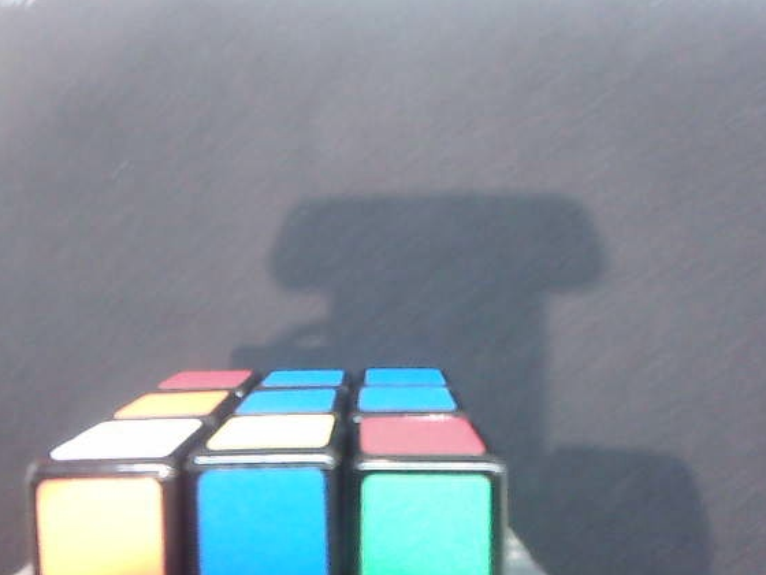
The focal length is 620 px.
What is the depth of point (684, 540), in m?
0.139
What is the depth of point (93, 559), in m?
0.077
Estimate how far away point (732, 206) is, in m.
0.151
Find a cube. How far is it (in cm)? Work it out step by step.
Location: (106, 492)
Endpoints: (30, 503), (182, 503)
Apparent size = 182 − 30 = 152 px
Real size ≈ 1.9 cm
Distance from the camera = focal length × real size / apparent size = 620 × 1.9 / 152 = 7.8 cm
